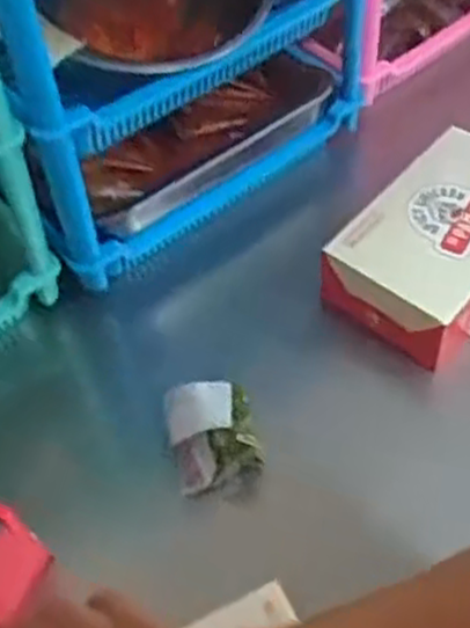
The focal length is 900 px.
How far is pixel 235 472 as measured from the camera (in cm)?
60.8

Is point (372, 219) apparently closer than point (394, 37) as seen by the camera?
Yes

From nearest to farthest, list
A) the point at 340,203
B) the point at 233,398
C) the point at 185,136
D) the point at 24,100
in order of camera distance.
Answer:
the point at 24,100 → the point at 233,398 → the point at 185,136 → the point at 340,203

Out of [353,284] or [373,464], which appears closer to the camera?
[353,284]

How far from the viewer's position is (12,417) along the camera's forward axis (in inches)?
33.99

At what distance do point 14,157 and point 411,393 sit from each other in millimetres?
461

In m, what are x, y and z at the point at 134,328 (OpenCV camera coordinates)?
(-0.088, 0.012, 0.802)

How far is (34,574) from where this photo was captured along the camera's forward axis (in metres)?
0.567

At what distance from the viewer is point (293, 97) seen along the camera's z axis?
800 mm

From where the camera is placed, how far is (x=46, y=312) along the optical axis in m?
0.735

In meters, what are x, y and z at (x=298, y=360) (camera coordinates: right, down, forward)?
(0.060, 0.044, 0.864)

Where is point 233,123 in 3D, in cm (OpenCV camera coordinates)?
(-0.2, -16.7, 78.0)

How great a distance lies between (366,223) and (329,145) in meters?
0.138

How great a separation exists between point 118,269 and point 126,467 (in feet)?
0.854

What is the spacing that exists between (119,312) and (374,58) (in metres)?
0.314

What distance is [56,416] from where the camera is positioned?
875mm

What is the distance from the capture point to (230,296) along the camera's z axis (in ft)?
2.689

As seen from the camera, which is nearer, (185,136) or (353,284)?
(353,284)

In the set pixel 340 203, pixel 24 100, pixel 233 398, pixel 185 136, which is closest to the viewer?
pixel 24 100

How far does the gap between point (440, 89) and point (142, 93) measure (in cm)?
44.9

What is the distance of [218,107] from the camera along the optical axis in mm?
776

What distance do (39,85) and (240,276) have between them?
12.29 inches

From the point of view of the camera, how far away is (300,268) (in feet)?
2.771
